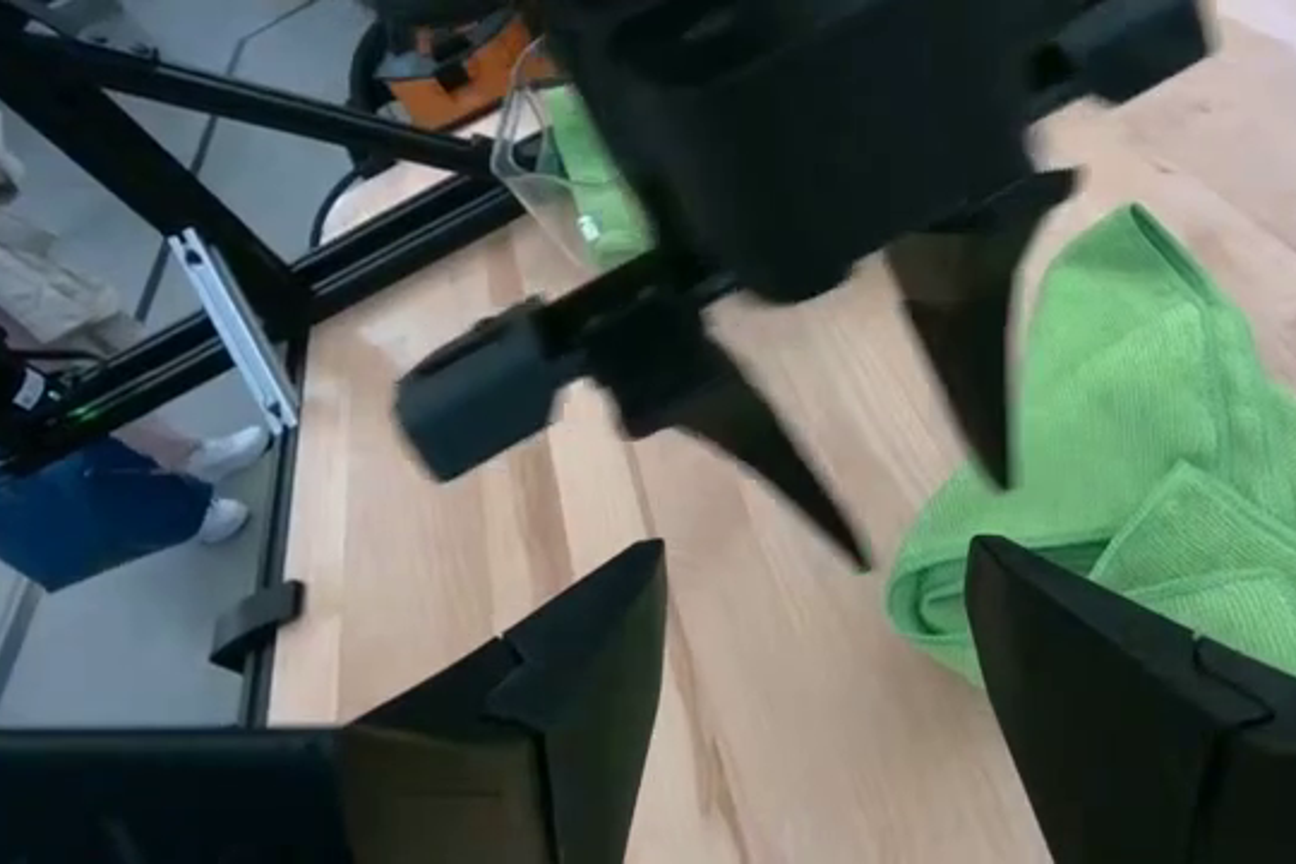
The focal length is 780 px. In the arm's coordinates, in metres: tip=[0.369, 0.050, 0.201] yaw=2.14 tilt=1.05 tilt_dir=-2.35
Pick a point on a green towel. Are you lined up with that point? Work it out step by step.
Green towel: pixel (1203, 493)
Where the gripper would land, going straight down: (997, 837)
Error right in the image ≈ 0.095 m
Error up in the image ≈ 0.100 m
Image right, in the arm's axes = (cos(yaw), sin(yaw)) = (cos(2.14), sin(2.14)) = (-0.539, 0.842)
Image up, in the arm's axes = (-sin(yaw), cos(yaw)) = (-0.842, -0.539)
Move = error right × image right + error up × image up = 0.095 × (-0.539, 0.842) + 0.100 × (-0.842, -0.539) = (-0.135, 0.026) m
New position = tip + move = (0.369, 0.050) + (-0.135, 0.026) = (0.234, 0.076) m
Distance to move = √((-0.135)² + 0.026²) = 0.137 m
Lined up (within 0.02 m)? 0.137 ≥ 0.02, so no
